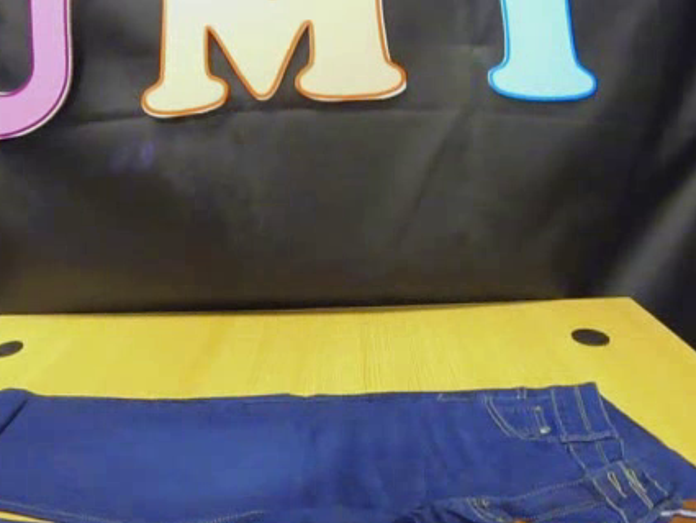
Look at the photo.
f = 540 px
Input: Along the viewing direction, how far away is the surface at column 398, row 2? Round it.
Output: approx. 0.79 metres
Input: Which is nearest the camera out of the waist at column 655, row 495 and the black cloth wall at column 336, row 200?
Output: the waist
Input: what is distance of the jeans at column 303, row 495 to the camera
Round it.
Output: approx. 0.40 metres
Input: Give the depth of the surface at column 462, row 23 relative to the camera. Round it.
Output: approx. 0.82 metres
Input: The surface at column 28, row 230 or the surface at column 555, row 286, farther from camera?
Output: the surface at column 555, row 286
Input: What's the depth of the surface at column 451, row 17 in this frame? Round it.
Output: approx. 0.81 metres
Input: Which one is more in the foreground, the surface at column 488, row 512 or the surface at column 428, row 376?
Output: the surface at column 488, row 512
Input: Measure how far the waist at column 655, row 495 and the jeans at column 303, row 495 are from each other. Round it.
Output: approx. 0.31 metres
